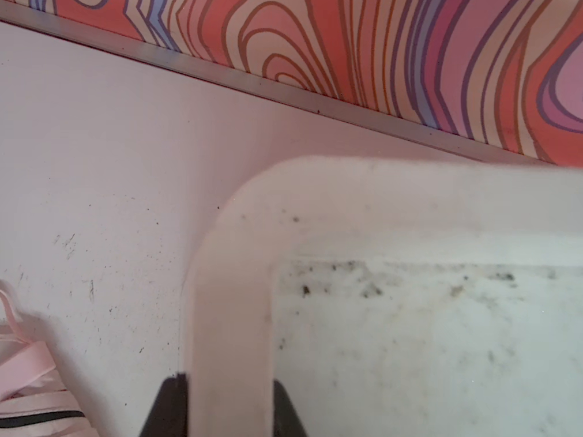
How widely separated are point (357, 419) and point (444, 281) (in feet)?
0.14

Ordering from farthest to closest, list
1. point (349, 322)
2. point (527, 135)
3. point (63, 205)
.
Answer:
point (527, 135)
point (63, 205)
point (349, 322)

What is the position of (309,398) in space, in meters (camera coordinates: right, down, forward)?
(0.003, 0.042, 0.104)

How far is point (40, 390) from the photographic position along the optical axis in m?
0.27

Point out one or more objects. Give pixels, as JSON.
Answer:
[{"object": "white cabinet", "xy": [232, 263]}]

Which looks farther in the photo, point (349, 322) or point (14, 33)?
point (14, 33)

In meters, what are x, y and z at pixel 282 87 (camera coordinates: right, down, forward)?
(-0.012, -0.134, 0.414)

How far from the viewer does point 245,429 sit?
74 millimetres

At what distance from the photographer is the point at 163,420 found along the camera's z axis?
3.06 inches

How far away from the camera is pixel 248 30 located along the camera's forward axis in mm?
353

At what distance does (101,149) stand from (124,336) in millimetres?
158

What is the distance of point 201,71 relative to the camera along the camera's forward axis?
38.9cm

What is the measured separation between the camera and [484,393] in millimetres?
118

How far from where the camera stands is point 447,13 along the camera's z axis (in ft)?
1.05

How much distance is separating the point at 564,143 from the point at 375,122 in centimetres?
19.3

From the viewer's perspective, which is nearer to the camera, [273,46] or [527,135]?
[273,46]

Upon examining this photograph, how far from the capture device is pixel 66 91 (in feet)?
1.08

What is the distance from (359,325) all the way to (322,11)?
28.8 cm
